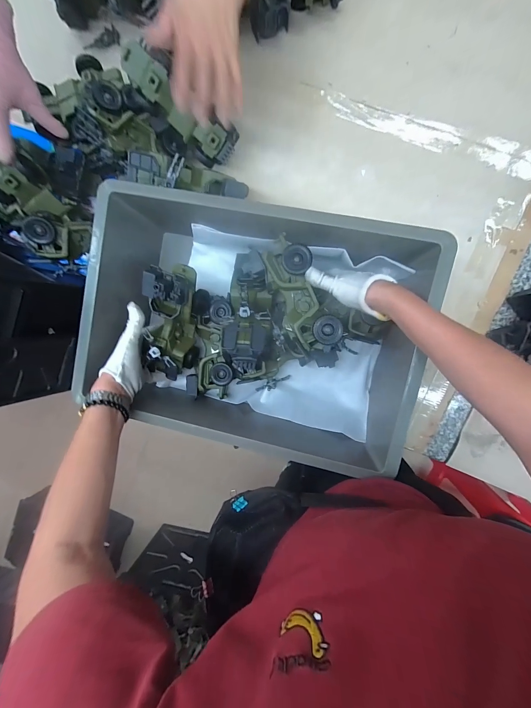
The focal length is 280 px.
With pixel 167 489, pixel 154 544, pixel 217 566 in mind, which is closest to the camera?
pixel 217 566

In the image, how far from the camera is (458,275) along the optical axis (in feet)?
1.742

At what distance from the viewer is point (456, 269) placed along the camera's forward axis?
0.531 metres

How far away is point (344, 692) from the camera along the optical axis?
0.477 ft

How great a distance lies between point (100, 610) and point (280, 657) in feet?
0.458

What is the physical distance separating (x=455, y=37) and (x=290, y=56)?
29.5 centimetres

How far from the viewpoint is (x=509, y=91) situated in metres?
0.507

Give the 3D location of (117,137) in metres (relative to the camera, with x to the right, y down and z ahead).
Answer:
(-0.257, -0.376, 0.490)

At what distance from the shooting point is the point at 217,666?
0.169m

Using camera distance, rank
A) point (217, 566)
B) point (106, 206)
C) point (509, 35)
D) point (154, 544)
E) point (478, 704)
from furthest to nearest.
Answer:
1. point (154, 544)
2. point (509, 35)
3. point (106, 206)
4. point (217, 566)
5. point (478, 704)

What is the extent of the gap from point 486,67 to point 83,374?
88.7 cm

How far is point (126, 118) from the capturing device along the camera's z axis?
0.477 m

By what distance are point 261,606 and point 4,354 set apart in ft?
3.272

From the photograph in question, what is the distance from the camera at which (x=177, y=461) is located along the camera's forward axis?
154.5 cm

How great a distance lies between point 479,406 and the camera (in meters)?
0.297

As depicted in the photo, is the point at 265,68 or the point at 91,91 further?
the point at 265,68

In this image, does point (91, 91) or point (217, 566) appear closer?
point (217, 566)

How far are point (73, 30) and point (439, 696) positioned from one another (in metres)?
1.046

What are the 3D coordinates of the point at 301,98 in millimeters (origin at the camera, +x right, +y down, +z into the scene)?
(70, -495, 547)

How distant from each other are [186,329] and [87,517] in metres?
0.312

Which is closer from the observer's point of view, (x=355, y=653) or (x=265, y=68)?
(x=355, y=653)

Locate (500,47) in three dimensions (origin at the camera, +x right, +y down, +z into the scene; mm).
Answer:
(418, -546, 502)

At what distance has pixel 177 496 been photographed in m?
1.517
